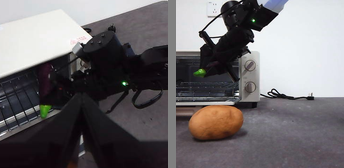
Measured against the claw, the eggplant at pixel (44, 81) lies left.
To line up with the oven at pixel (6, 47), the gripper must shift left.
